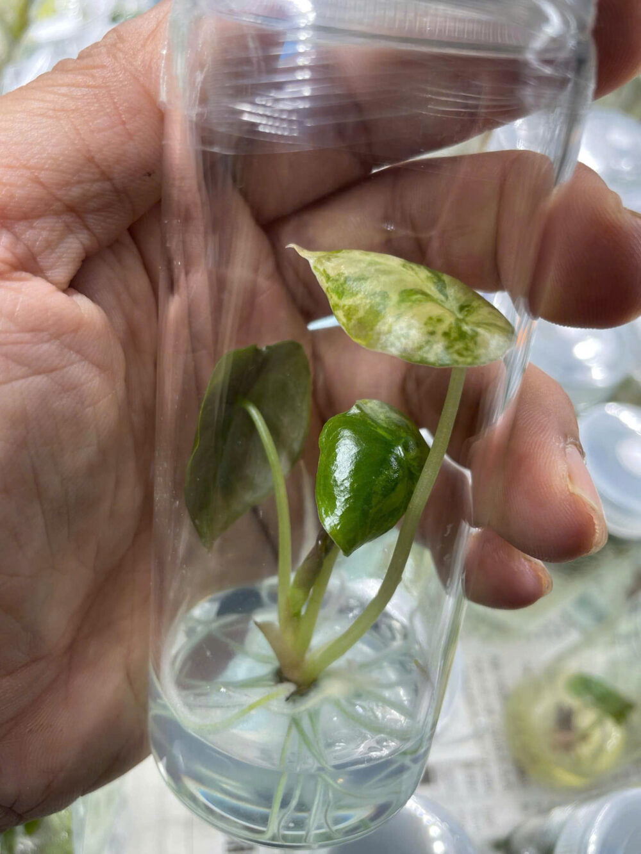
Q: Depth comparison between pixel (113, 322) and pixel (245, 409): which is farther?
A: pixel (113, 322)
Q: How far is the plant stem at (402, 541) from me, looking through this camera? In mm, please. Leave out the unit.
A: 179
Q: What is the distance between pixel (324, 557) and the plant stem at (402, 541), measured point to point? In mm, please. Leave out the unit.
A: 13
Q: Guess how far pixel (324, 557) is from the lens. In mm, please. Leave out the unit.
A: 183
